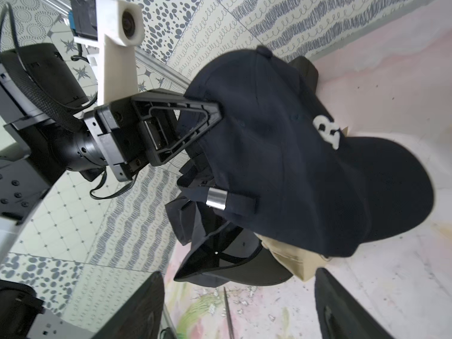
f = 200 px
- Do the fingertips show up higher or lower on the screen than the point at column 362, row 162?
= Lower
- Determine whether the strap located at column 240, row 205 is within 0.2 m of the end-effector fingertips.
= Yes
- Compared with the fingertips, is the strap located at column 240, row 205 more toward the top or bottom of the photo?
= Top
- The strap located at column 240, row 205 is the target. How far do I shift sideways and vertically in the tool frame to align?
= Right by 0.002 m, down by 0.024 m
